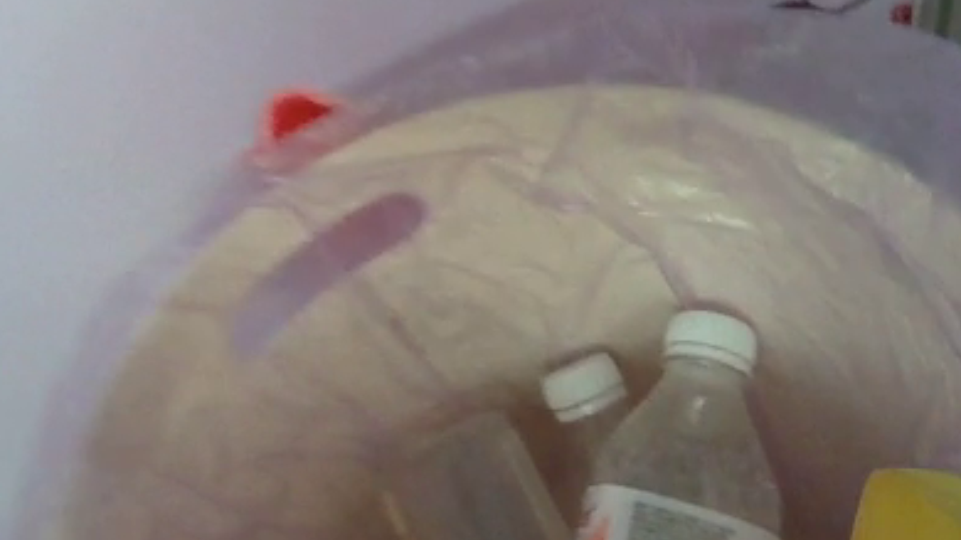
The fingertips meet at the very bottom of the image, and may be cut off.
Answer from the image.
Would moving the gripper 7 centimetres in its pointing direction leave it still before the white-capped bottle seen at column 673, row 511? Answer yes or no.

yes

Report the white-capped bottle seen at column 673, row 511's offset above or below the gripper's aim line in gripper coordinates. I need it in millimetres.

You'd move 160 millimetres down.

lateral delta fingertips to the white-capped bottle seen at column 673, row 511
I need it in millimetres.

From here, 99 millimetres to the right.

